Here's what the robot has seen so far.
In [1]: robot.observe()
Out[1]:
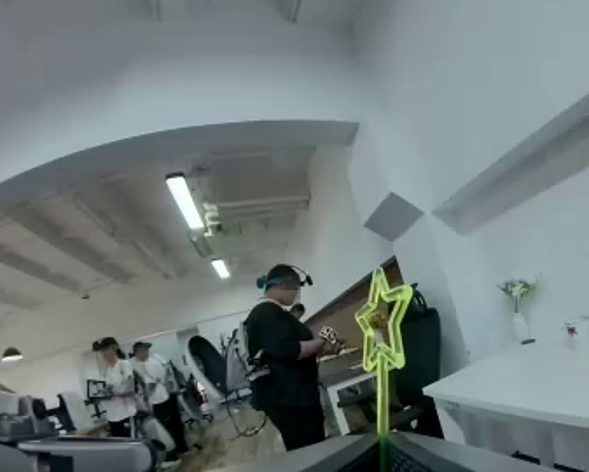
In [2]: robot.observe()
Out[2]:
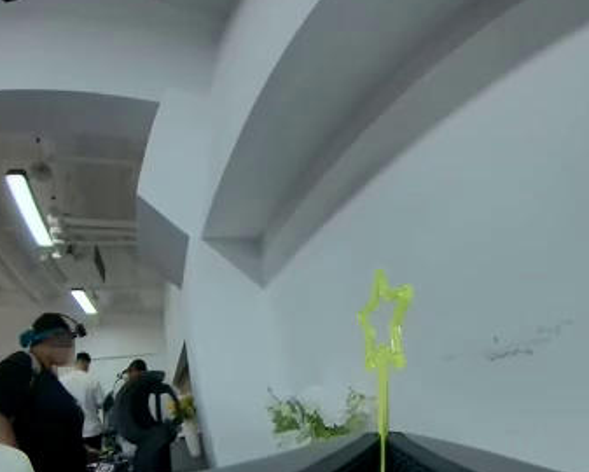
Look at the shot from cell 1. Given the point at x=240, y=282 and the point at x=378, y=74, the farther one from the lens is the point at x=240, y=282.
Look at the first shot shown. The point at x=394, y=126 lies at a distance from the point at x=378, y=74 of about 0.4 meters.
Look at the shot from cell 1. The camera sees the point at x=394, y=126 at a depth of 1.4 meters.
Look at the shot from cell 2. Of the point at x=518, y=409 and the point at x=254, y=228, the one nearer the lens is the point at x=518, y=409.
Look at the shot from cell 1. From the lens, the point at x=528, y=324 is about 0.8 meters away.
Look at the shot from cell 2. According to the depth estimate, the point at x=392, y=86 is 0.4 meters from the camera.
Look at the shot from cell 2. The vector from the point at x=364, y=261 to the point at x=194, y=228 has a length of 0.5 meters.
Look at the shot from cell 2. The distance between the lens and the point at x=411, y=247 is 0.3 meters.
